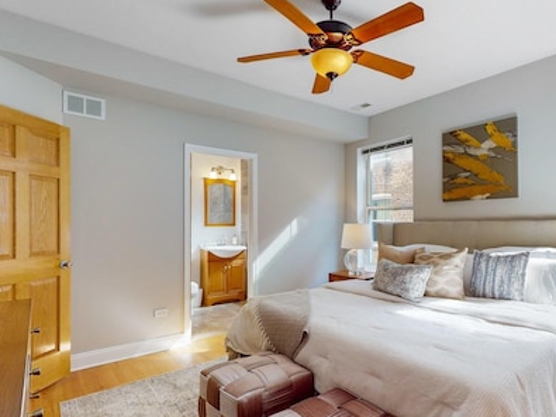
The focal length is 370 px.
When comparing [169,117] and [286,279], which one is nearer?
[169,117]

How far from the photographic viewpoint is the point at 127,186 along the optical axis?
3.74 meters

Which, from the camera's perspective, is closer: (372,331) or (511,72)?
(372,331)

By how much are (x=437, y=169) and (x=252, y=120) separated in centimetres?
213

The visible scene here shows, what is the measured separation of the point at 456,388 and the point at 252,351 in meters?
1.59

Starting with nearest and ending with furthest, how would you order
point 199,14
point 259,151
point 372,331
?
point 372,331 → point 199,14 → point 259,151

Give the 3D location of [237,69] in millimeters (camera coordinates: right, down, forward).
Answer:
(-339, -1277, 3537)

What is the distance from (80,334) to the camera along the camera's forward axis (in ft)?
11.5

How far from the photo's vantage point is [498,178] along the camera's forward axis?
10.5 feet

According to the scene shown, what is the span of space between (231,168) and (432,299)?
4458mm

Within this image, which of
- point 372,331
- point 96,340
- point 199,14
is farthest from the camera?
point 96,340

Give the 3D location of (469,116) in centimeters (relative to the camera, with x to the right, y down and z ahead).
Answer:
(197, -95, 352)

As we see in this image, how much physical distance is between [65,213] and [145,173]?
799 mm

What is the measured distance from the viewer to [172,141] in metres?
3.97

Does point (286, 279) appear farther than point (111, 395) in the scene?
Yes

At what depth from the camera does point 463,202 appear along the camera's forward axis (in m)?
3.56

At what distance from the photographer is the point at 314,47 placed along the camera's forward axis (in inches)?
90.7

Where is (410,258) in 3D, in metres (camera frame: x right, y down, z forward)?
(1.21, 0.45, 3.16)

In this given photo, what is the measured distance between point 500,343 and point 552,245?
1651 mm

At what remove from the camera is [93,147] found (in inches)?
142

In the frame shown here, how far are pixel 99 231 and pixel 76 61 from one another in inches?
56.3

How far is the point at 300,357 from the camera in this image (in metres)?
2.11

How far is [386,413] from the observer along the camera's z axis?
1.50 meters
